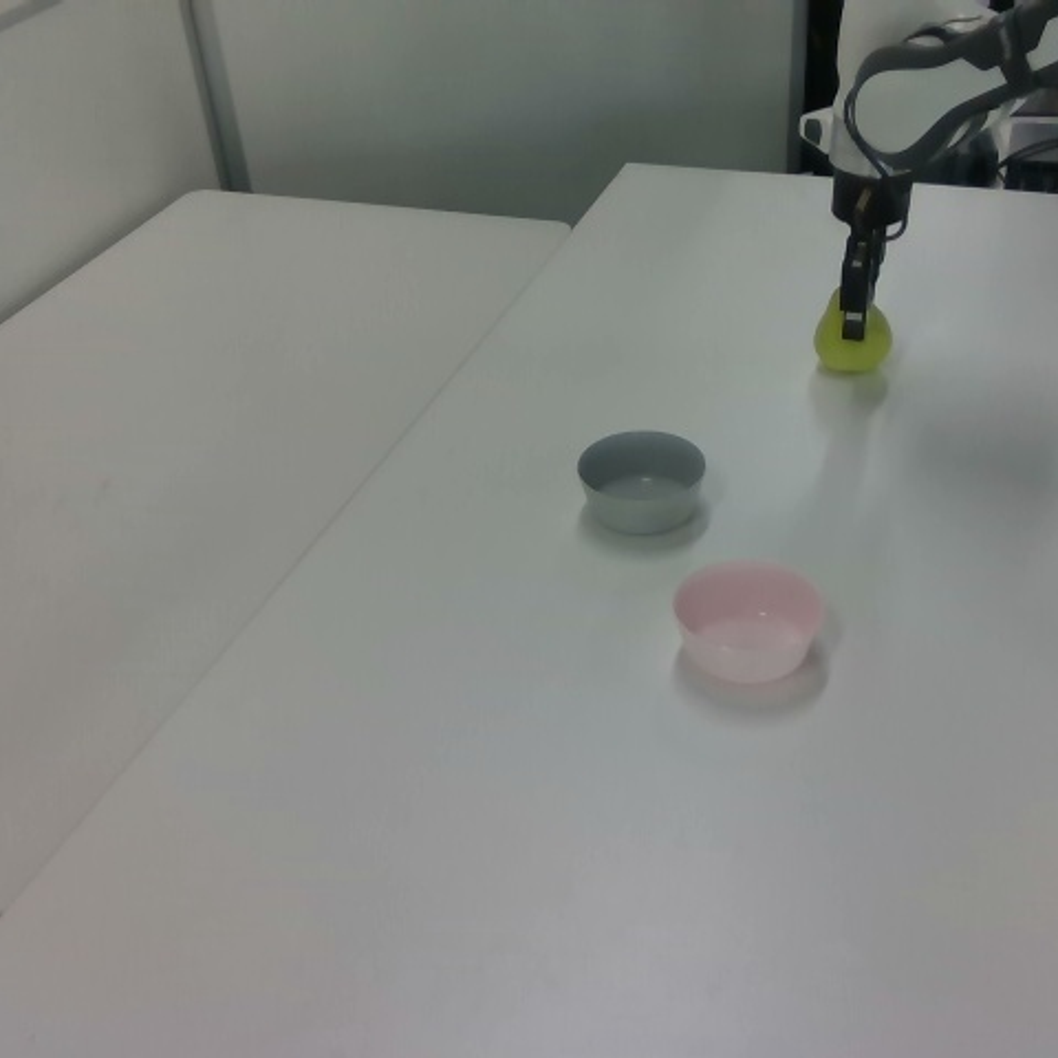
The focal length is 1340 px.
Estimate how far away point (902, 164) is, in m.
1.14
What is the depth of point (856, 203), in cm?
128.5
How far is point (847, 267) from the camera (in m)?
1.29
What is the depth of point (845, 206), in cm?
129.4
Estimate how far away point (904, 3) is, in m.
1.16
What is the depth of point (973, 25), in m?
1.14
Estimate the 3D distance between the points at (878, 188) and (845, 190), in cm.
3.3
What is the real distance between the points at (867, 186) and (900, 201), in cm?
3.5
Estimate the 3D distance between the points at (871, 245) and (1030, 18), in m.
0.32
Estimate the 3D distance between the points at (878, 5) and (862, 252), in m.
0.23
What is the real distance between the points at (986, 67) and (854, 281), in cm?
29.0
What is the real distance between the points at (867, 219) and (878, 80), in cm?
20.4
